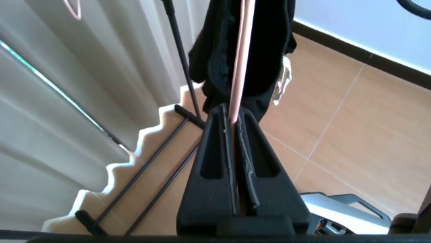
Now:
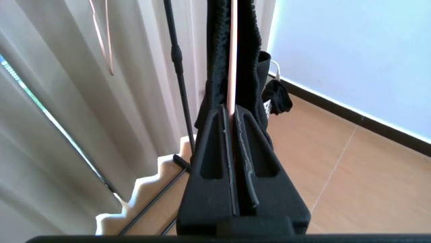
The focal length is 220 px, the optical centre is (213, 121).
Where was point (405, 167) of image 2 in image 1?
[410, 104]
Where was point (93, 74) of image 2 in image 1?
[74, 21]
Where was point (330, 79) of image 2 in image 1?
[340, 12]
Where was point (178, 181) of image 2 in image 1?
[181, 130]
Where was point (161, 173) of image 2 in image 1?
[164, 123]
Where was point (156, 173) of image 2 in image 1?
[159, 123]
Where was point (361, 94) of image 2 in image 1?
[372, 28]
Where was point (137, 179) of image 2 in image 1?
[140, 130]
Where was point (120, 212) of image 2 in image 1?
[128, 161]
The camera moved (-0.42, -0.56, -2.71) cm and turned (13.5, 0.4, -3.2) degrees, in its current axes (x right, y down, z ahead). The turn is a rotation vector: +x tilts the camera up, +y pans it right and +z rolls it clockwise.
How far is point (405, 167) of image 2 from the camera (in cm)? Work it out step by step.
Same point in image 1: (410, 104)
Lens distortion: small
Without the rotation = (410, 104) rotated by (-13.5, -0.4, 3.2) degrees = (409, 167)
Shift in x = 409 - 405 = 4 px, too small to triangulate
Depth by eye ≈ 128.5 cm
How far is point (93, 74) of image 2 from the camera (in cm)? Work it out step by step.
Same point in image 1: (74, 21)
Lens distortion: small
Without the rotation = (74, 21) rotated by (-13.5, -0.4, 3.2) degrees = (87, 71)
Shift in x = 87 - 93 = -6 px, too small to triangulate
Depth by eye ≈ 72.0 cm
